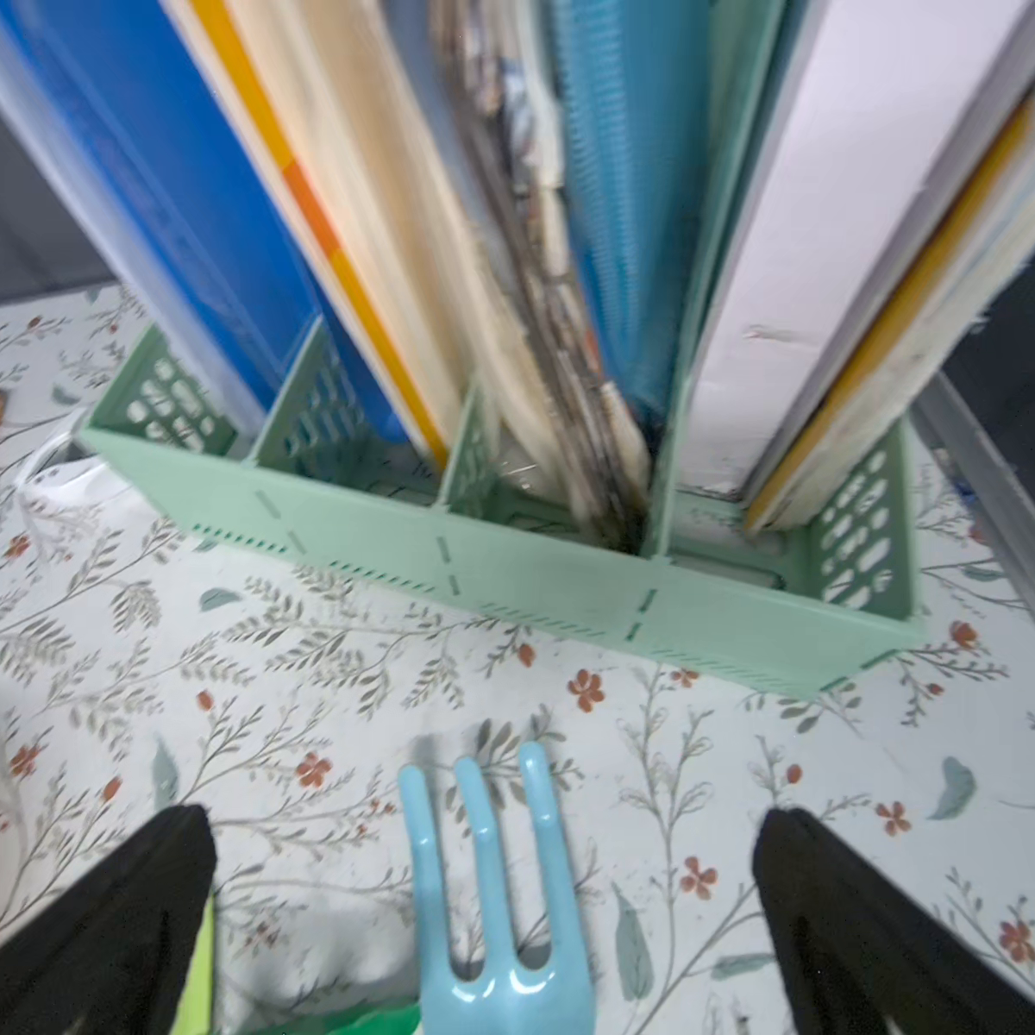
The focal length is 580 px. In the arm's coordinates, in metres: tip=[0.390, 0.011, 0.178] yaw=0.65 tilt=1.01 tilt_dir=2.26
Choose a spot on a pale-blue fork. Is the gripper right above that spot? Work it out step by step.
Pale-blue fork: pixel (491, 894)
Going straight down, the gripper lands at: (522, 868)
Gap right in the image ≈ -0.012 m
Gap up in the image ≈ -0.010 m
Image right, in the arm's axes = (cos(yaw), sin(yaw)) = (cos(0.65), sin(0.65)) = (0.796, 0.605)
Image up, in the arm's axes = (-sin(yaw), cos(yaw)) = (-0.605, 0.796)
Move = gap right · image right + gap up · image up = -0.012 · (0.796, 0.605) + (-0.010) · (-0.605, 0.796) = (-0.004, -0.015) m
Goal = tip + move = (0.390, 0.011) + (-0.004, -0.015) = (0.386, -0.004) m
Length of the move = √((-0.004)² + (-0.015)²) = 0.016 m
Lined up (within 0.02 m)? 0.016 < 0.02, so yes
